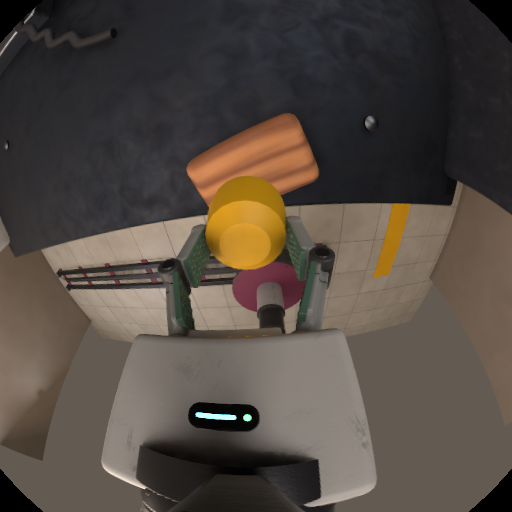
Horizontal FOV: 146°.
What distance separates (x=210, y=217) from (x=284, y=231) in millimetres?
54

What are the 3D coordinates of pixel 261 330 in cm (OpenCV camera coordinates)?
(0.2, 2.6, 6.7)

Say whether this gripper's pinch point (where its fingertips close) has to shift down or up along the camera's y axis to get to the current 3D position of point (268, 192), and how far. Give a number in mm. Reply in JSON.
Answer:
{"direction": "up", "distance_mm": 35}

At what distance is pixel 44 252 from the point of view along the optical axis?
1368 millimetres

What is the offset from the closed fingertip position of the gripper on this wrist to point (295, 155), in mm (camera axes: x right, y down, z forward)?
(79, -170, 172)

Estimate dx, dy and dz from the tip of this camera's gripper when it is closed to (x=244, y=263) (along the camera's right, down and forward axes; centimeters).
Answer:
(-0.1, 1.9, -0.9)

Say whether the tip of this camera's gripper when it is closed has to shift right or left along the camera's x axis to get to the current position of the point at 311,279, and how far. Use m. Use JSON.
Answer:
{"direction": "right", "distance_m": 0.035}

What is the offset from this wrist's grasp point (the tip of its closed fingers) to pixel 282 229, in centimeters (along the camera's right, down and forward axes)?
(2.6, -0.5, -1.7)

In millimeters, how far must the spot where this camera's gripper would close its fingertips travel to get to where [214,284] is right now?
1429

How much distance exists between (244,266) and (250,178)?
0.073m

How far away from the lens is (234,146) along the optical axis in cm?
32.1

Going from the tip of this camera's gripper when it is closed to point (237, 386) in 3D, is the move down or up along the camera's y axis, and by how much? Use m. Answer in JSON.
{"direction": "down", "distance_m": 0.050}

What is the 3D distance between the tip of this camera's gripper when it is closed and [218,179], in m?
0.247

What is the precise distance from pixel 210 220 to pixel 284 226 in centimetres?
5.3

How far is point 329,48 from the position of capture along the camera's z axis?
0.224 metres

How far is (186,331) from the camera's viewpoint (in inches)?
3.41

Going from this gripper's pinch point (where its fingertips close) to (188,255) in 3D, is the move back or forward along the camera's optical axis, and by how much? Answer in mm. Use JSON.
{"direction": "back", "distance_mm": 33}

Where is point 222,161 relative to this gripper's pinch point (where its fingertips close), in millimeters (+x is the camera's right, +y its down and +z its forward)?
(-54, -159, 179)

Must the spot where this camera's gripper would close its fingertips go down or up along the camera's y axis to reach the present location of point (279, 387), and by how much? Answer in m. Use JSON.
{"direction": "down", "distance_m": 0.049}

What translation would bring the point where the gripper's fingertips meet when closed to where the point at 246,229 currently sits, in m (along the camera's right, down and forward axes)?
(0.001, -0.004, -0.026)
